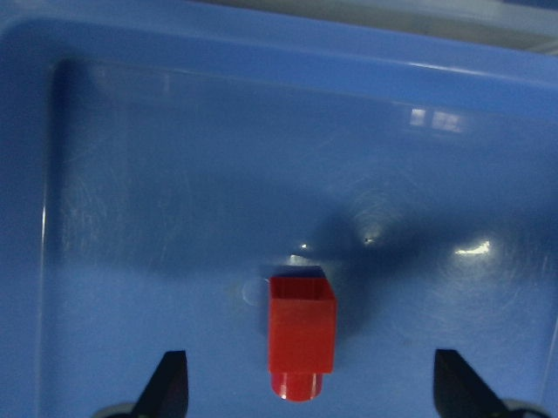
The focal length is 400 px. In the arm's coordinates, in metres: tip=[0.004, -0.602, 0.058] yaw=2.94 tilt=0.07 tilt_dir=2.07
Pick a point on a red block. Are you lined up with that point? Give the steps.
Red block: at (302, 304)
Where the gripper would land: (304, 321)
Offset right in the image ≈ -0.001 m
Offset up in the image ≈ 0.009 m
Image right, in the arm's axes = (cos(yaw), sin(yaw)) = (cos(2.94), sin(2.94)) = (-0.980, 0.200)
Image up, in the arm's axes = (-sin(yaw), cos(yaw)) = (-0.200, -0.980)
Move = offset right * image right + offset up * image up = -0.001 * (-0.980, 0.200) + 0.009 * (-0.200, -0.980) = (-0.001, -0.009) m
New position = tip + move = (0.004, -0.602) + (-0.001, -0.009) = (0.003, -0.611) m
Length of the move = sqrt((-0.001)^2 + (-0.009)^2) = 0.009 m
Lined up (within 0.02 m)? 0.009 < 0.02, so yes
